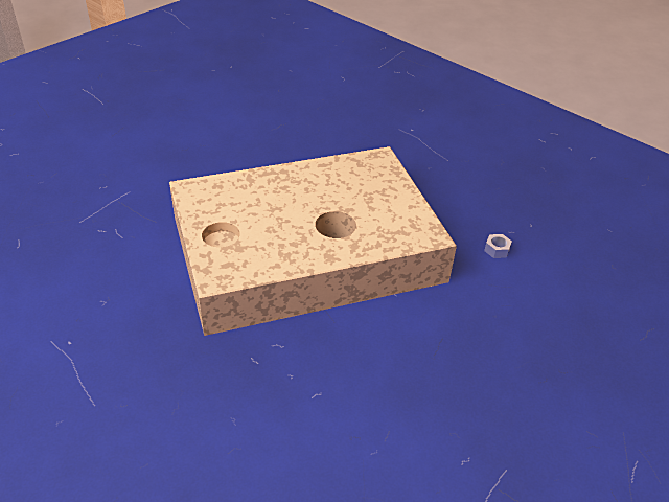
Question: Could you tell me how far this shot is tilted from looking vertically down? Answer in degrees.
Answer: 48°

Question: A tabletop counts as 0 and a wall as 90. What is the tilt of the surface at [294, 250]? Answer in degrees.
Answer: 0°

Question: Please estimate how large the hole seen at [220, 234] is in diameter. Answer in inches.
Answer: 0.6in

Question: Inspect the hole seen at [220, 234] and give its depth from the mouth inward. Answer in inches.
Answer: 0.2in

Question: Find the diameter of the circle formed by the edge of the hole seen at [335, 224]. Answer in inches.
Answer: 0.6in

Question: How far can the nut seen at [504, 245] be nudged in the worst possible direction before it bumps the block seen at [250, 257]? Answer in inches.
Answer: 0.9in

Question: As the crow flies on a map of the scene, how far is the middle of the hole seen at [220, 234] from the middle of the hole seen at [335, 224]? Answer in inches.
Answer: 1.8in

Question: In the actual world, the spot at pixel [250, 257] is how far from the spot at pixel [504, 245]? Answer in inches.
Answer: 4.3in

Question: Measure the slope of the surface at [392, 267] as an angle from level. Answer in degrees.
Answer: 90°

